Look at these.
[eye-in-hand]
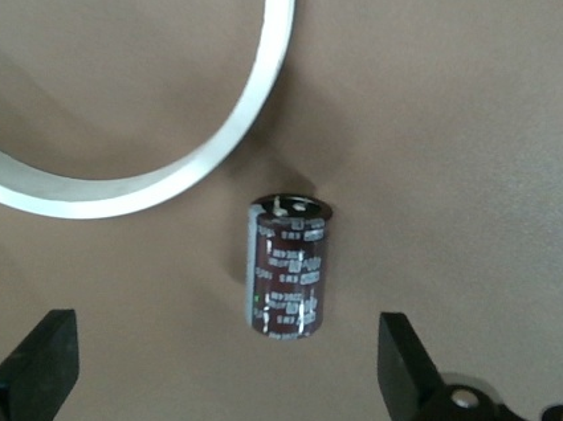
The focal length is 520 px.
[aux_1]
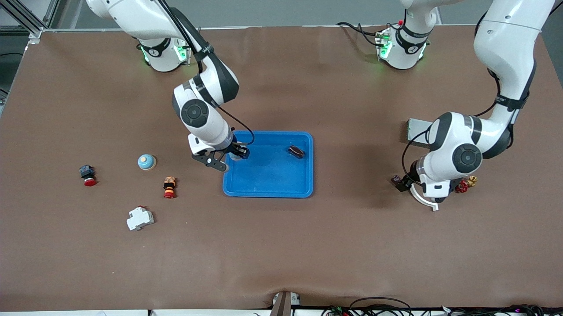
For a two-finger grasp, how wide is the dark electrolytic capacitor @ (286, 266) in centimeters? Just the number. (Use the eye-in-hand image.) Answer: 2.8
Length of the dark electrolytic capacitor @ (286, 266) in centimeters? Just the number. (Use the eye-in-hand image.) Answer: 5.3
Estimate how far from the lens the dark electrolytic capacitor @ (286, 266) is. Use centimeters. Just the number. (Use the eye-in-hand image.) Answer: 18.0
